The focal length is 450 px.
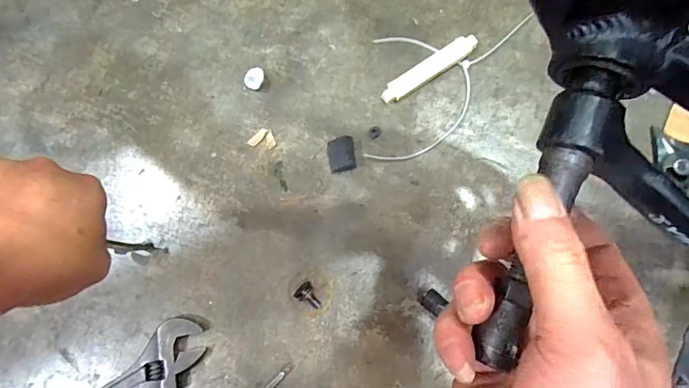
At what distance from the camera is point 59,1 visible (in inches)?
22.08

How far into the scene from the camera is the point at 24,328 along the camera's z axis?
17.78 inches

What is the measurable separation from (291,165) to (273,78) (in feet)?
0.349

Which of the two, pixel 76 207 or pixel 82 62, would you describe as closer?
pixel 76 207

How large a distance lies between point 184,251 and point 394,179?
0.237m

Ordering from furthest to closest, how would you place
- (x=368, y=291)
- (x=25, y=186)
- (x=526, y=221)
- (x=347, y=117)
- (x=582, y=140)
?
(x=347, y=117), (x=368, y=291), (x=25, y=186), (x=582, y=140), (x=526, y=221)

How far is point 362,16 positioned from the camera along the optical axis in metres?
0.533

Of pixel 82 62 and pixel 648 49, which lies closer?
pixel 648 49

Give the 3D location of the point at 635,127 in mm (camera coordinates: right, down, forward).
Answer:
(316, -72, 486)

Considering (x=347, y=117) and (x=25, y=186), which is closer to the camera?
(x=25, y=186)

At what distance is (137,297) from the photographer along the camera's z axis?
466 millimetres

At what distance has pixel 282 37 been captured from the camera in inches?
20.91

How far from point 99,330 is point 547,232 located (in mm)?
457

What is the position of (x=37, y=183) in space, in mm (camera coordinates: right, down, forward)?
(-177, -6, 258)

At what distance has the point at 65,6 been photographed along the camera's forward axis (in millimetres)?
556

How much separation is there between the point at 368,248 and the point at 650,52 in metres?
0.320

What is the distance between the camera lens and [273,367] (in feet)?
1.442

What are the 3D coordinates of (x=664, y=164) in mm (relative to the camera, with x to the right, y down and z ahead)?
(337, -31, 471)

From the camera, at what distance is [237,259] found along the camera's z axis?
470mm

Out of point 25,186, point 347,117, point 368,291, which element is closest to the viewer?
point 25,186

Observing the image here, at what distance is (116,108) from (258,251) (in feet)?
0.786

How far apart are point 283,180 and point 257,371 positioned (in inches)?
7.74

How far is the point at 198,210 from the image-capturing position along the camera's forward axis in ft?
1.598
